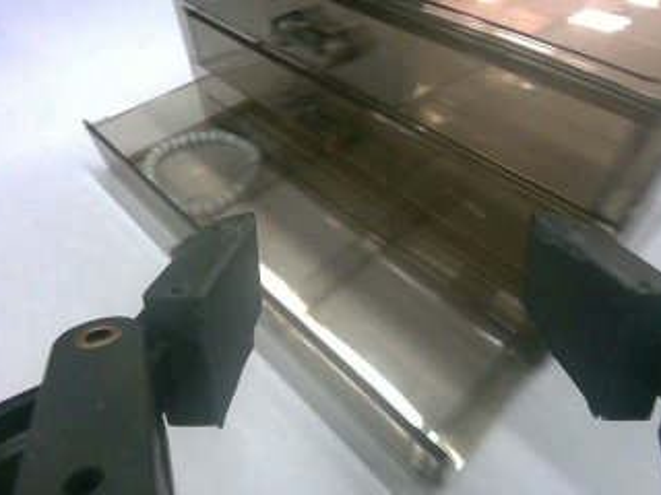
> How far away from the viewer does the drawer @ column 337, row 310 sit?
7.3 inches
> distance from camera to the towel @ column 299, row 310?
not in view
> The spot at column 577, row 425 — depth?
5.9 inches
